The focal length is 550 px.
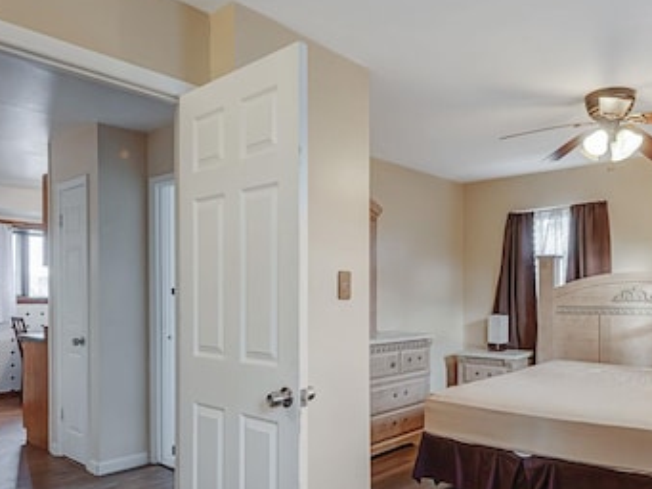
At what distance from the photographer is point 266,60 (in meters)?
2.05

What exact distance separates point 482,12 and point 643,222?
316cm

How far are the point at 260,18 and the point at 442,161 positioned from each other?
285 centimetres

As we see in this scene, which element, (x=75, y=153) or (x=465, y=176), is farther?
(x=465, y=176)

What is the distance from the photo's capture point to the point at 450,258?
19.2ft

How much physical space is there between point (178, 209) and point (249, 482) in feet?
3.75

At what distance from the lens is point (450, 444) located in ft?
10.5

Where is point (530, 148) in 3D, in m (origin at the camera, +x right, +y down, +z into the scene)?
(1.73, -0.81, 4.46)

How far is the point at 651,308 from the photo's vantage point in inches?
168

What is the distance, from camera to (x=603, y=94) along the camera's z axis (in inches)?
120

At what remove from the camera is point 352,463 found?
2.85m

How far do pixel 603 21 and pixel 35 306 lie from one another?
7.53 m

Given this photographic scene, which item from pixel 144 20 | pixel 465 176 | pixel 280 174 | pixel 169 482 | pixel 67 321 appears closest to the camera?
pixel 280 174

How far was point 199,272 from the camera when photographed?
2.32m

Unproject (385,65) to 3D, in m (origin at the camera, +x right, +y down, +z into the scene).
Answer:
(0.34, -0.95, 3.02)

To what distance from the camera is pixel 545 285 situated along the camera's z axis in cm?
501

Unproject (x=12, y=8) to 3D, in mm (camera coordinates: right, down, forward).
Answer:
(-994, -761, 2115)

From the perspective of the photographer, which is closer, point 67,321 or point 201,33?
point 201,33

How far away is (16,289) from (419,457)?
6.20 m

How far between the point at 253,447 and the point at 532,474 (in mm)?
1681

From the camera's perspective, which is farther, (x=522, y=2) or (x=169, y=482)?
(x=169, y=482)

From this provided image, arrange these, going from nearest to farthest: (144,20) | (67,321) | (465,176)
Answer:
(144,20) < (67,321) < (465,176)

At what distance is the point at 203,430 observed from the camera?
7.35 feet
